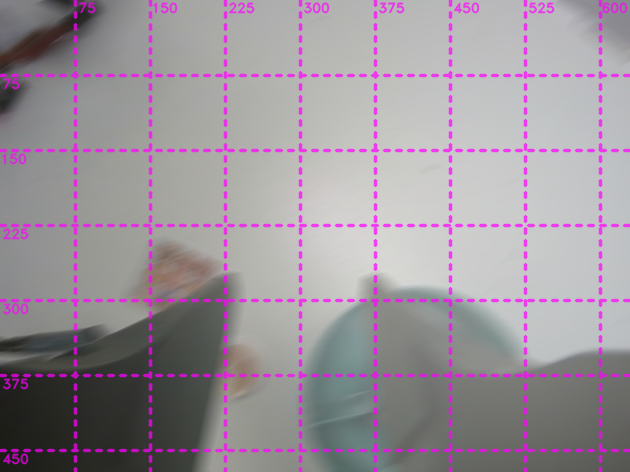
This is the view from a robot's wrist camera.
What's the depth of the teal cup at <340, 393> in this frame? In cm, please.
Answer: 32.7 centimetres
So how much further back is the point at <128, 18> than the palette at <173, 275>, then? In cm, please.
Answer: 6.8 centimetres
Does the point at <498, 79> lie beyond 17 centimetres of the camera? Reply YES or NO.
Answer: YES
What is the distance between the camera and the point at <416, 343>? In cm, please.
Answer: 8.4 centimetres
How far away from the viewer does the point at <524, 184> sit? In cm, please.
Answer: 36.6 centimetres
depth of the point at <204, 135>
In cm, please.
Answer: 40.4 centimetres
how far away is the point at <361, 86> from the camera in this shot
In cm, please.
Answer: 40.0 centimetres
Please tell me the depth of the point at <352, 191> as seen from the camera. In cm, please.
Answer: 37.9 centimetres
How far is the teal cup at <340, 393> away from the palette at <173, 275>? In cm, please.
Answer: 19.1 centimetres
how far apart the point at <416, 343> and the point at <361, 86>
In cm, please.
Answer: 36.7 centimetres
